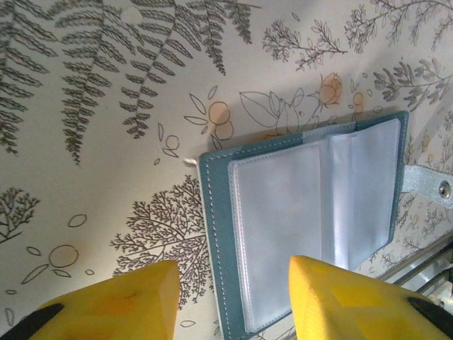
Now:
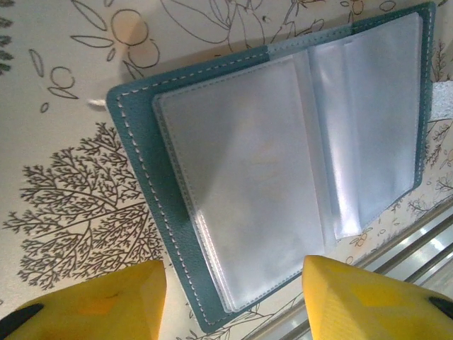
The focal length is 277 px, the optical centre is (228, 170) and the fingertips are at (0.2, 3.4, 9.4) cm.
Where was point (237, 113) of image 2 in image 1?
[279, 178]
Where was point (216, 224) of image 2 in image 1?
[252, 258]
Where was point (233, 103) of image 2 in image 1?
[277, 171]
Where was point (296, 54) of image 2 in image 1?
[321, 141]
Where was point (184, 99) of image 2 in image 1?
[248, 166]
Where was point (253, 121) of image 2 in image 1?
[288, 184]
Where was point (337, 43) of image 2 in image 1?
[347, 136]
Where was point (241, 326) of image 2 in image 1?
out of view
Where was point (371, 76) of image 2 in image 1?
[365, 159]
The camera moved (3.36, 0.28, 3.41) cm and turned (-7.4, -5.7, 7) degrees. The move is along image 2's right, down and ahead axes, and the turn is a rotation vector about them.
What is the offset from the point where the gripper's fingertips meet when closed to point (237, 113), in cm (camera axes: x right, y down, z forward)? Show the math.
In image 1: (279, 178)
Lens distortion: small
With the camera's turn undone = (279, 178) rotated by (7.4, 5.7, -7) degrees = (307, 134)
Shift in x = 307 - 237 = 70 px
Pixels from centre = 307 - 228 = 79 px
Depth = (focal length × move right - pixels from centre × move ahead) / shift = (277 × 3.36 - 79 × 3.41) / 70 = (930.72 - 269.39) / 70 = 661.33 / 70 = 9.4 cm
Right of the camera = (x - centre x) × depth / focal length = (237 - 228) × 9.4 / 277 = 0.3 cm
Down from the camera = (y - centre y) × depth / focal length = (113 - 170) × 9.4 / 277 = -1.9 cm
Offset = (right, down, depth) - fingertips = (0.3, -1.9, 9.4) - (0.2, 3.4, 9.4) = (0.1, -5.3, 0.0) cm
Between the fingers? no
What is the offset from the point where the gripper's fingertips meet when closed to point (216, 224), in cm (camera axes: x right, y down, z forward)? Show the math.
In image 1: (252, 258)
Lens distortion: small
With the camera's turn undone = (252, 258) rotated by (7.4, 5.7, -7) degrees = (287, 216)
Shift in x = 287 - 216 = 71 px
Pixels from centre = 287 - 228 = 59 px
Depth = (focal length × move right - pixels from centre × move ahead) / shift = (277 × 3.36 - 59 × 3.41) / 71 = (930.72 - 201.19) / 71 = 729.53 / 71 = 10.3 cm
Right of the camera = (x - centre x) × depth / focal length = (216 - 228) × 10.3 / 277 = -0.4 cm
Down from the camera = (y - centre y) × depth / focal length = (224 - 170) × 10.3 / 277 = 2.0 cm
Offset = (right, down, depth) - fingertips = (-0.4, 2.0, 10.3) - (0.2, 3.4, 9.4) = (-0.6, -1.4, 0.9) cm
Between the fingers? maybe
